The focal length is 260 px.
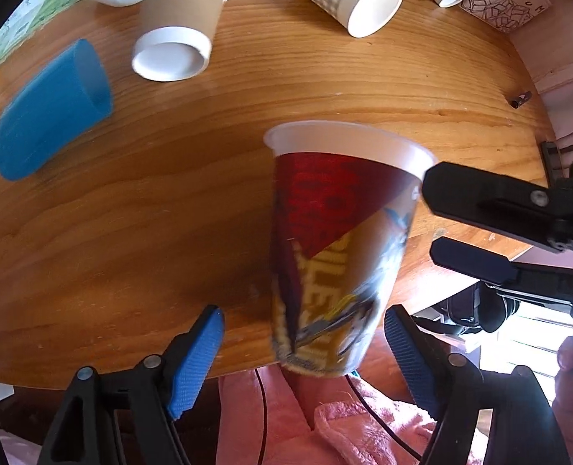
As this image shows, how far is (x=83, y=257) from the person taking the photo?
139 millimetres

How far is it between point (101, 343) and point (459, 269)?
246mm

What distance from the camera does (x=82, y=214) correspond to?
0.140 metres

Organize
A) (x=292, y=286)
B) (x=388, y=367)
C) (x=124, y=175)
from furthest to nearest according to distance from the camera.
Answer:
(x=388, y=367), (x=124, y=175), (x=292, y=286)

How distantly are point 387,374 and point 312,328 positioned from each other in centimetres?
114.3

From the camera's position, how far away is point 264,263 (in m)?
0.161

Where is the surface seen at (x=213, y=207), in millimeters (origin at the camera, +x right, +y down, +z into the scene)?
(-46, -16, 157)

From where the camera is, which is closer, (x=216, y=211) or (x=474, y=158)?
(x=216, y=211)

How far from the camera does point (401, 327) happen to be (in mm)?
89

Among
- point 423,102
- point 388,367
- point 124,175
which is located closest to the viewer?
point 124,175

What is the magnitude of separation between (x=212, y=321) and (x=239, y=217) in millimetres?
74

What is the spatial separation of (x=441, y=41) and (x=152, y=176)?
341mm

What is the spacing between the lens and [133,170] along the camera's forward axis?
14.8cm

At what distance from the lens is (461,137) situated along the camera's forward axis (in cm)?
19.7

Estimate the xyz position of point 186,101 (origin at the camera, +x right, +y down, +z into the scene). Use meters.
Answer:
(-0.071, -0.092, 0.155)

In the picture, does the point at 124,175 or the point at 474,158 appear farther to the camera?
the point at 474,158

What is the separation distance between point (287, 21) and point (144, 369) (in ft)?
0.849

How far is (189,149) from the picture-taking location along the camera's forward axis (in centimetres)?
15.5

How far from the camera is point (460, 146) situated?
0.196m

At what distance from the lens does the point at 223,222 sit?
158 mm

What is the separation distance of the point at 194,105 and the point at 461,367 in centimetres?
20.4

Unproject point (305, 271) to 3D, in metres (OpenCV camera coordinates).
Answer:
(0.008, 0.015, 0.101)

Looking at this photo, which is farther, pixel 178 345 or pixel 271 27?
pixel 271 27
